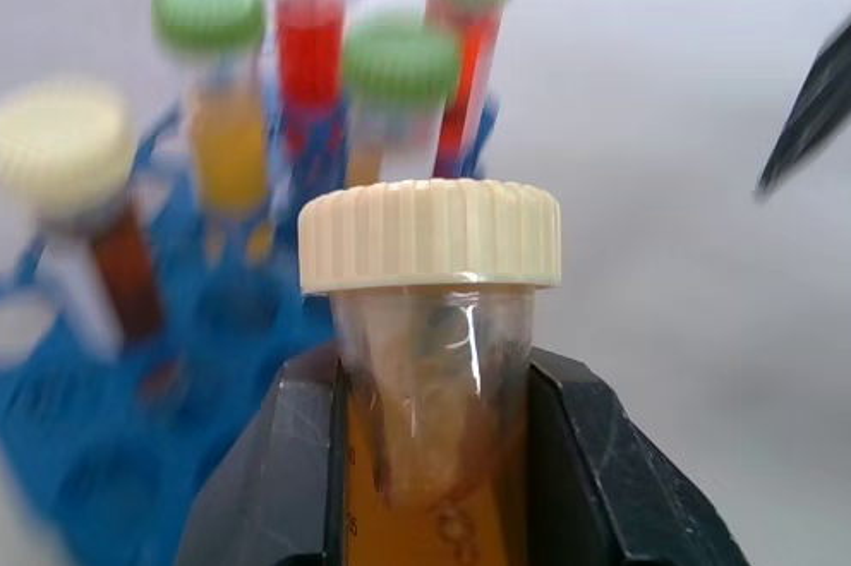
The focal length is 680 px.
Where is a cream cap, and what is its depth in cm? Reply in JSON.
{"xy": [433, 232], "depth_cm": 7.5}
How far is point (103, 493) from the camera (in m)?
0.193
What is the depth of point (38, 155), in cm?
16.0
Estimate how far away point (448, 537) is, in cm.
8.1
